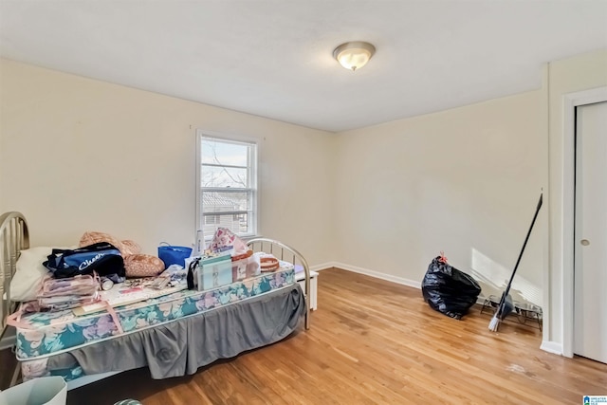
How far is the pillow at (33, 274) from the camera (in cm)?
186.7
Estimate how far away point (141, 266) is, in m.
2.346
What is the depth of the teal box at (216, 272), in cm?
221.3
